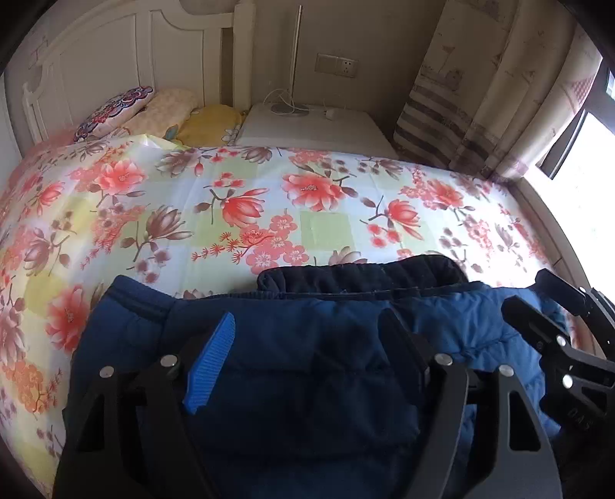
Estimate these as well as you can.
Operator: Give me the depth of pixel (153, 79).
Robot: 641 millimeters or so.
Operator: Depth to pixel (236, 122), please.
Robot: Pixel (236, 122) sits about 733 millimeters away.
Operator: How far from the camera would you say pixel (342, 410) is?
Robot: Somewhere near 106 millimeters.
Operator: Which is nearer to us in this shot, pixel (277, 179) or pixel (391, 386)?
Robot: Looks like pixel (391, 386).
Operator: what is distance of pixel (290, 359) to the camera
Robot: 124 millimeters.
